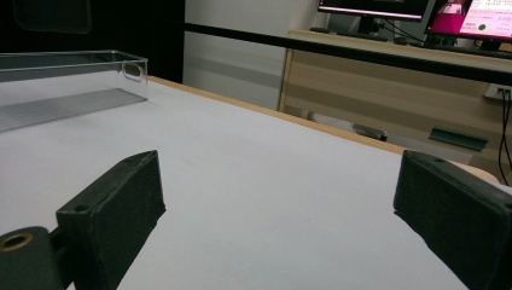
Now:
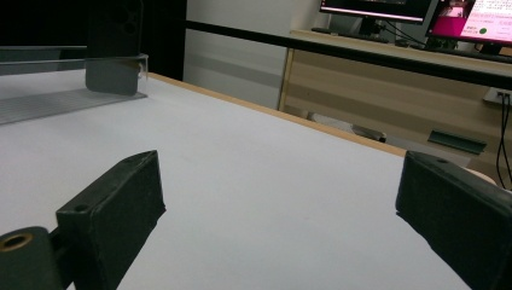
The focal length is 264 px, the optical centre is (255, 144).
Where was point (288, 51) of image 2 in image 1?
[286, 51]
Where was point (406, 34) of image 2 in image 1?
[404, 32]
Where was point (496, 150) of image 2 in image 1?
[498, 146]
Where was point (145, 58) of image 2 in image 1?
[144, 62]
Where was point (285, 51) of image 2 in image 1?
[284, 51]
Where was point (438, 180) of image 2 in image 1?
on the gripper
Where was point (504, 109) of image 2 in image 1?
[505, 105]
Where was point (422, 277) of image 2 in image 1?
[424, 276]
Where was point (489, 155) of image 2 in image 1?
[491, 151]
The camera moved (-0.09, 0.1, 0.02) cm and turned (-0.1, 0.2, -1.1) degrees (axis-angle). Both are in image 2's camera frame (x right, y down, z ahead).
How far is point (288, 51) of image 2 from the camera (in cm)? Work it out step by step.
Match in image 1: (286, 51)
Lens distortion: small
Corrected for the turn = (286, 51) rotated by (0.1, -0.2, 1.1) degrees = (287, 51)
Shift in x = 287 - 288 = -1 px, too small to triangulate
Depth by eye ≈ 146.9 cm
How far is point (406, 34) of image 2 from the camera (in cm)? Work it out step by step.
Match in image 1: (404, 32)
Lens distortion: small
Corrected for the turn = (404, 32) rotated by (0.1, -0.2, 1.1) degrees = (405, 35)
Shift in x = 405 - 406 = -1 px, too small to triangulate
Depth by eye ≈ 170.5 cm
